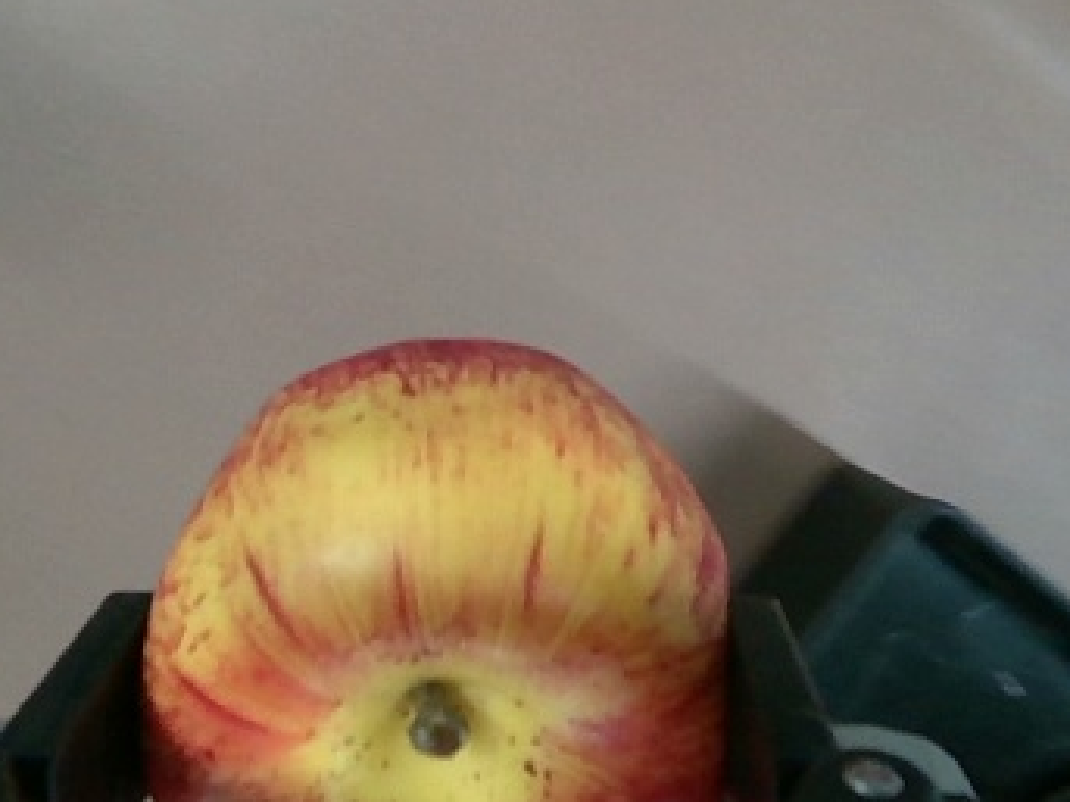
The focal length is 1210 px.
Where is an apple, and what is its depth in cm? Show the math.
Pixel: (438, 631)
Edges: (148, 650), (722, 650)
Apparent size = 722 - 148 = 574 px
Real size ~ 6.5 cm
Distance from the camera = focal length * real size / apparent size = 1210 * 6.5 / 574 = 13.7 cm
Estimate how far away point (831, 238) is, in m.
0.50
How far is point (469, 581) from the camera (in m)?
0.13
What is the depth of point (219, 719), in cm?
13.0
